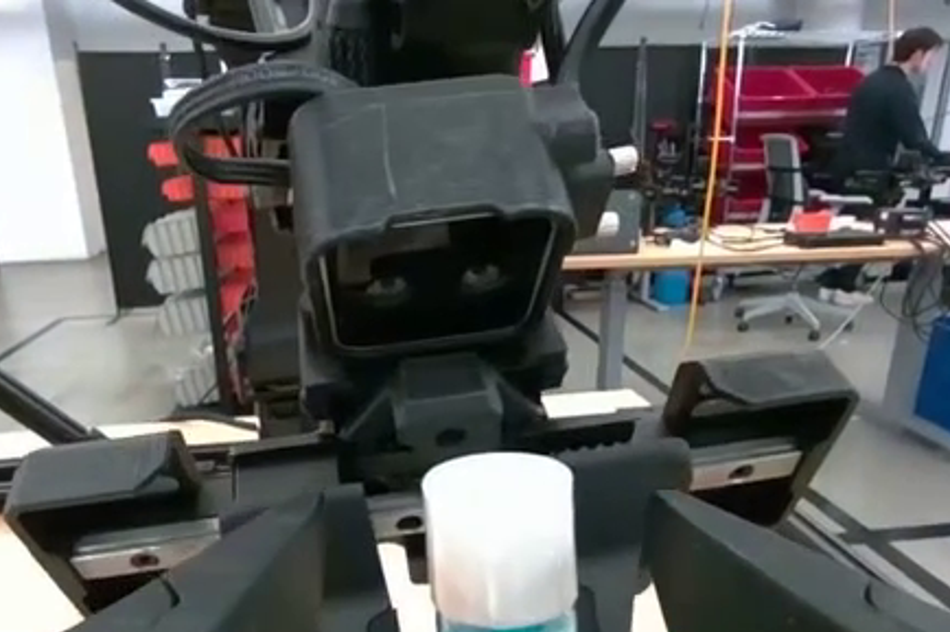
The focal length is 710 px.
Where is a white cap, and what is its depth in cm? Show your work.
Position in the image: (497, 495)
Opposite edges: (496, 453), (503, 628)
Size in the image = sqrt((503 - 496)^2 + (628 - 453)^2) = 175 px
Real size: about 2.7 cm
Depth = focal length * real size / size in the image = 710 * 2.7 / 175 = 11.0 cm
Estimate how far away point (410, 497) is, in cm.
16.1
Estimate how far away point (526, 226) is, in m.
0.127
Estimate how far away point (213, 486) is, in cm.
16.2
